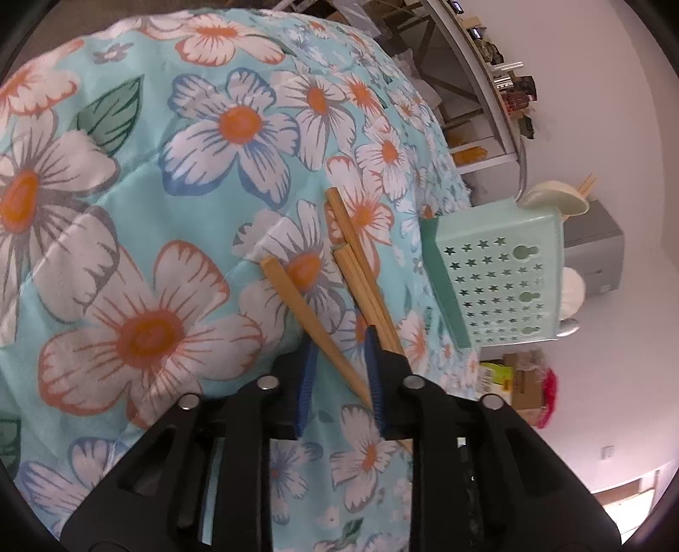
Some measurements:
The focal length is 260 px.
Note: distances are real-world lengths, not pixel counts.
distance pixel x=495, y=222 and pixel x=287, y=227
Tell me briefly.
The distance is about 180 mm.
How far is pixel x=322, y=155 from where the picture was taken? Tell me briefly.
Depth: 126 mm.
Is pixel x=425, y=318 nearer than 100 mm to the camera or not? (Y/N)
N
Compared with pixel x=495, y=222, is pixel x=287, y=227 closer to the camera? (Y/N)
Y
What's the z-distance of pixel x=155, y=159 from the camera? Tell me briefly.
61 mm from the camera.
